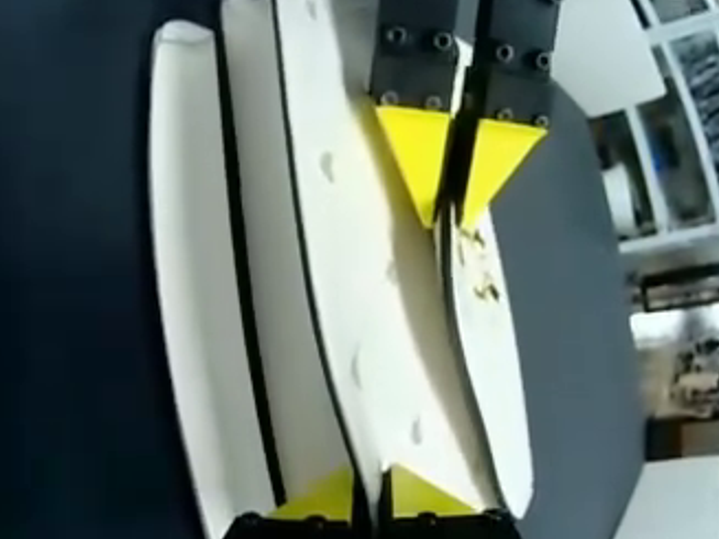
From where the camera stands, is the spot at 665,194 or the spot at 166,214 closer?
=> spot at 166,214
Estimate how far from the lens the spot at 436,146 is. In mm, please. No need to be exact. Number only.
=> 135
From the camera's point of view, is the spot at 234,298 or the spot at 678,150 farther away?
=> spot at 678,150
What distance separates the spot at 34,108 from the camera in mm? No need to be exact. Number only.
=> 107
What is the distance between the camera and the spot at 676,474 in mm? No need to be exact. Number only.
=> 545
Estimate, in the real 3D scene, the distance from the spot at 676,474 to the spot at 436,146. In mm, please. No need to be exact. Number only.
=> 709
